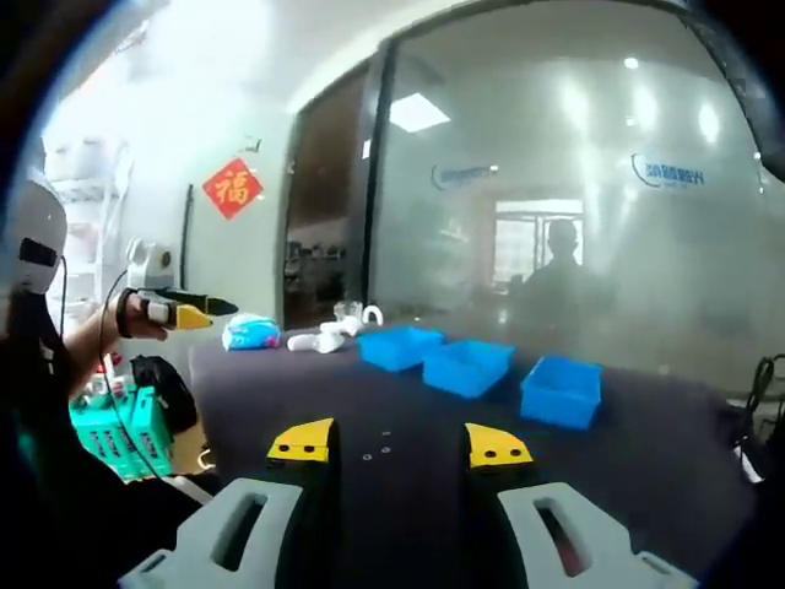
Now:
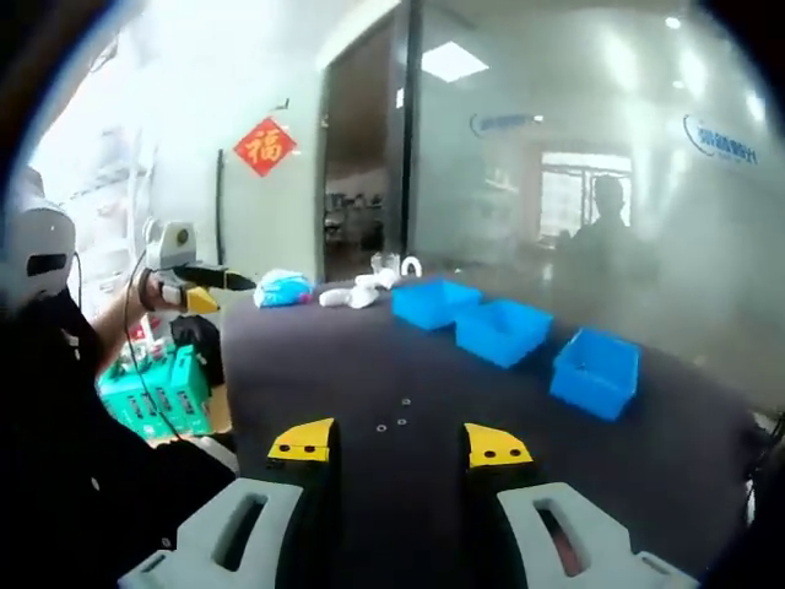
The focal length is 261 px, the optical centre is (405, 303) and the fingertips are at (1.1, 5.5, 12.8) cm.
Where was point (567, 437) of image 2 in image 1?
[543, 448]
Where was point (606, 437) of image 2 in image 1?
[581, 445]
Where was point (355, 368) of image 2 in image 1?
[331, 406]
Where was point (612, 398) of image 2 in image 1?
[581, 408]
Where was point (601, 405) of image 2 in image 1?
[571, 417]
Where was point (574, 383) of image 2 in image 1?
[542, 400]
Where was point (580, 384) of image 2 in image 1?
[548, 401]
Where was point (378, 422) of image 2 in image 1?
[363, 452]
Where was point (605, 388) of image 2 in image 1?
[573, 400]
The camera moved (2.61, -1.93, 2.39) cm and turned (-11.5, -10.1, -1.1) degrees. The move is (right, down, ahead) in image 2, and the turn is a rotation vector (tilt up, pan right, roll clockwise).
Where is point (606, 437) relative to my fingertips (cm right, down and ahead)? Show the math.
Match in image 1: (581, 445)
Lens distortion: large, but it has little effect on this depth
Corrected for the turn = (581, 445) rotated by (11.5, 10.1, 1.1) degrees = (634, 401)
Parallax in y = 401 - 437 = -36 px
Pixels from centre = 401 - 303 = 98 px
Depth = (focal length · move down - pixels from centre · move ahead) / parallax = (261 · (-1.93) - 98 · 2.39) / (-36) = (-503.73 - 234.22) / (-36) = -737.95 / (-36) = 20.5 cm
Right of the camera ≈ 23.4 cm
Down from the camera ≈ 15.7 cm
From the fingertips = (right, down, depth) - fingertips = (23.4, 15.7, 20.5) - (1.1, 5.5, 12.8) = (22.3, 10.2, 7.7) cm
Would closing now pinch that exact spot? no
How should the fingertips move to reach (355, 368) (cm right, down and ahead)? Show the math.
Match in image 1: (331, 406)
Lens distortion: too large to triangulate
Estimated depth ≈ 35.6 cm
Right of the camera ≈ -7.2 cm
Down from the camera ≈ 9.3 cm
From the fingertips = (right, down, depth) - fingertips = (-7.2, 9.3, 35.6) - (1.1, 5.5, 12.8) = (-8.3, 3.8, 22.8) cm
Would closing now pinch that exact spot? no
